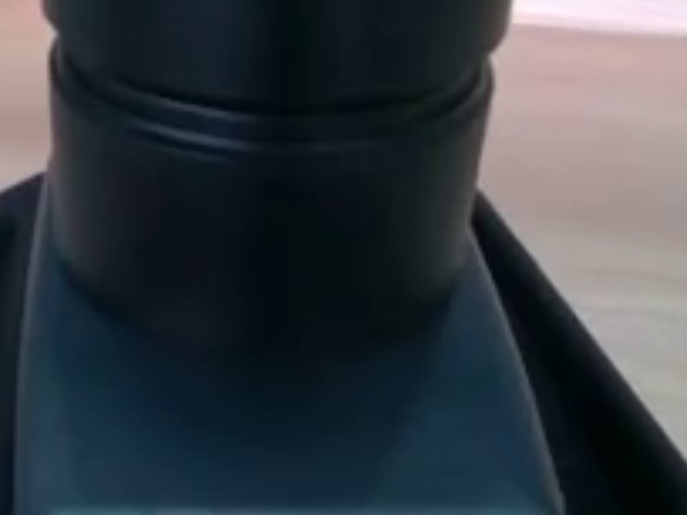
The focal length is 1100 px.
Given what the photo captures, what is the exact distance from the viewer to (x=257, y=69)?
0.07 m

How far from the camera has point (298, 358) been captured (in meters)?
0.08

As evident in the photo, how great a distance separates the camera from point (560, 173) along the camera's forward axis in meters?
0.34

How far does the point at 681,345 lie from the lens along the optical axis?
280 mm

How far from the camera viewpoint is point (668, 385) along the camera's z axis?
0.27 meters

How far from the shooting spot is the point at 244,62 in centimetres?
7.0

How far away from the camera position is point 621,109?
1.243ft

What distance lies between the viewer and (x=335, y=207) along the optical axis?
7.6cm
